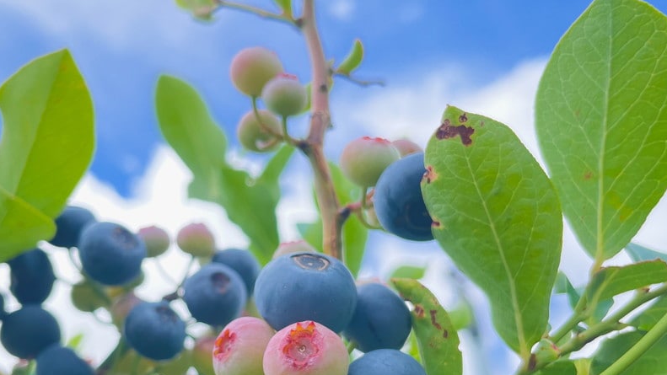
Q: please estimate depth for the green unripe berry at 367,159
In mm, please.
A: Approximately 237 mm.
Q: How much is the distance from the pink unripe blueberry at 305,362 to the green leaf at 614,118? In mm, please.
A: It comes to 61 mm.
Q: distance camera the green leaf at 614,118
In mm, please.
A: That's 199 mm.
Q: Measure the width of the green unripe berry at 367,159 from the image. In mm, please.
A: Roughly 10 mm.
